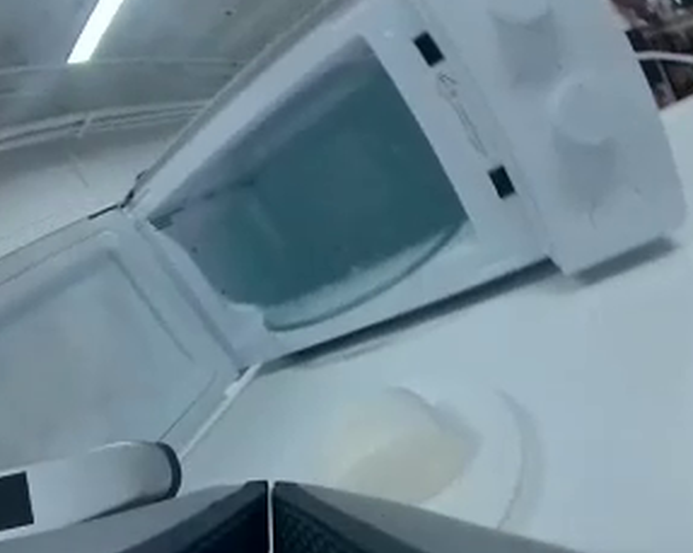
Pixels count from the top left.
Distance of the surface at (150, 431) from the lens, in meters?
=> The depth is 0.280 m.
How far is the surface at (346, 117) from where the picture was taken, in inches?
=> 19.1 in.
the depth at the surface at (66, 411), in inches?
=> The depth is 9.0 in.
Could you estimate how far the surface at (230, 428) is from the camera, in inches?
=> I'd estimate 12.8 in.
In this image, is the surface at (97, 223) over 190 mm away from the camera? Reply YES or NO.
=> YES
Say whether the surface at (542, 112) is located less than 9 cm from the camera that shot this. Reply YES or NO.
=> NO
